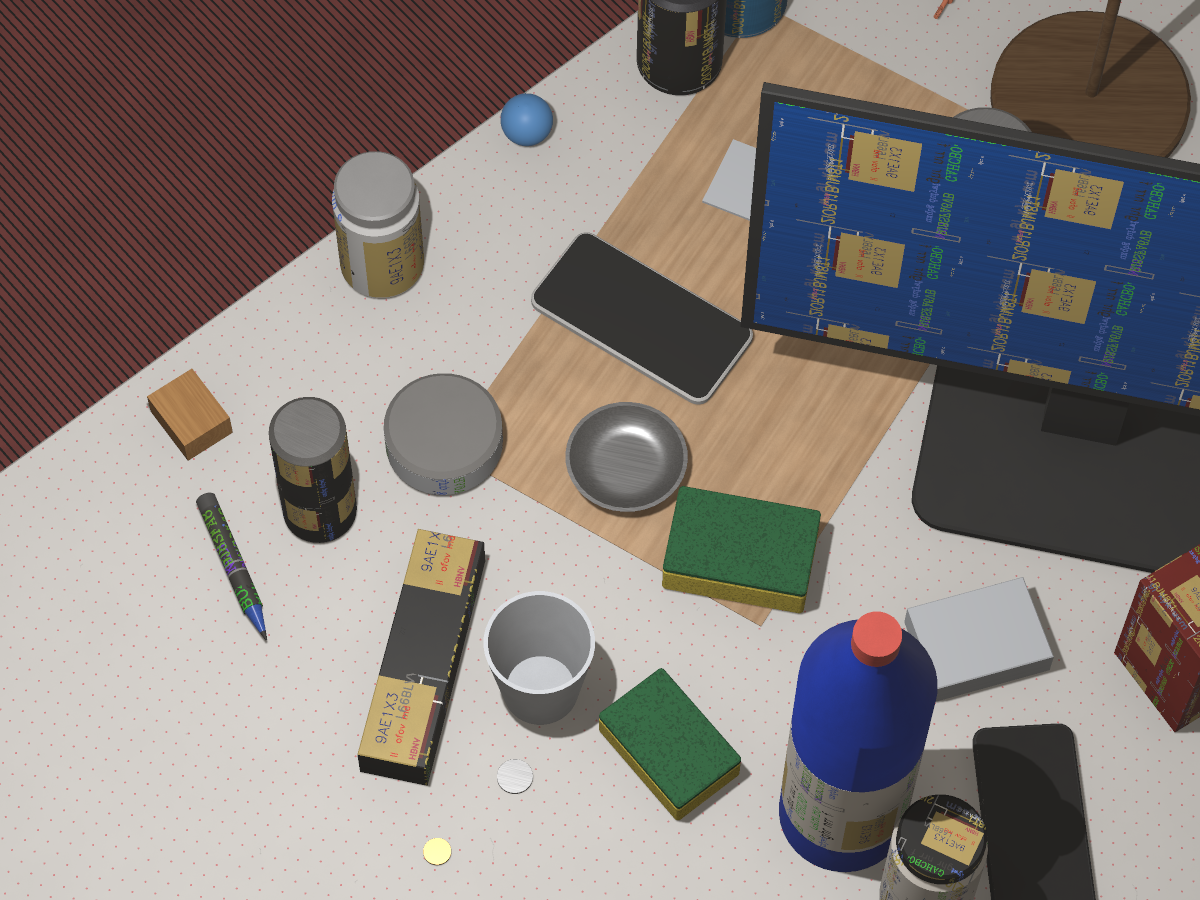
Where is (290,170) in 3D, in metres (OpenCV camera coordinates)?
(-0.308, -0.278, 3.410)

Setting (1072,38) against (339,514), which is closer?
(339,514)

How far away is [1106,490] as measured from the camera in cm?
245.9

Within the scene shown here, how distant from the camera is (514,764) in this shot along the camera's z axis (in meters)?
2.373

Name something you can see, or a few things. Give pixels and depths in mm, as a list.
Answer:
- ball (526, 119): 2564 mm
- cup (539, 654): 2405 mm

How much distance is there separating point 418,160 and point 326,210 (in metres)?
0.107

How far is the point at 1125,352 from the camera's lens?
2.331 metres

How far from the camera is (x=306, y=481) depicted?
92.67 inches

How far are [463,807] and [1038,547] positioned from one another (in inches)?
17.76

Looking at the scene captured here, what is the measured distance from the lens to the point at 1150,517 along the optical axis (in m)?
2.450

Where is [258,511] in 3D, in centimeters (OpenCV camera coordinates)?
(-24.5, 4.4, 246.0)

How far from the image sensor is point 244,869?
7.680 feet

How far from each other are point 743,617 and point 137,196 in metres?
1.180

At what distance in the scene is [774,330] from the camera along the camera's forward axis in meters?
2.412

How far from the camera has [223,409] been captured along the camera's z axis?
2.469 m

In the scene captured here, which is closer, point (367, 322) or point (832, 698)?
point (832, 698)

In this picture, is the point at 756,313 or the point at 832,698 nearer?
the point at 832,698

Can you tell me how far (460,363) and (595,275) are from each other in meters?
0.121
